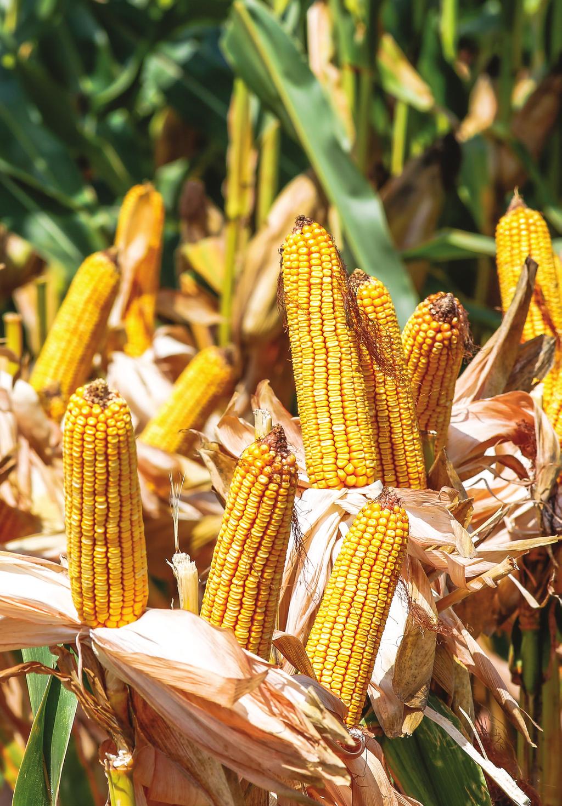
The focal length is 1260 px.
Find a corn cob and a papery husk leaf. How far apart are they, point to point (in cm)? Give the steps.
Corn cob: at (326, 359), depth ~ 83.5 cm
Papery husk leaf: at (200, 688), depth ~ 72.7 cm
Offset in the image plane ~ 20.8 cm
Depth offset = 83.5 - 72.7 = 10.8 cm
Total distance = sqrt(offset in the image plane**2 + depth offset**2) = sqrt(20.8**2 + 10.8**2) = 23.4 cm
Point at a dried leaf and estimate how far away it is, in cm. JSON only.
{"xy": [416, 641], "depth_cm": 81.7}
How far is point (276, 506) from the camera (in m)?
0.74
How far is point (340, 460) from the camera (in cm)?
84.2
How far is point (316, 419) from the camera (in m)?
0.84
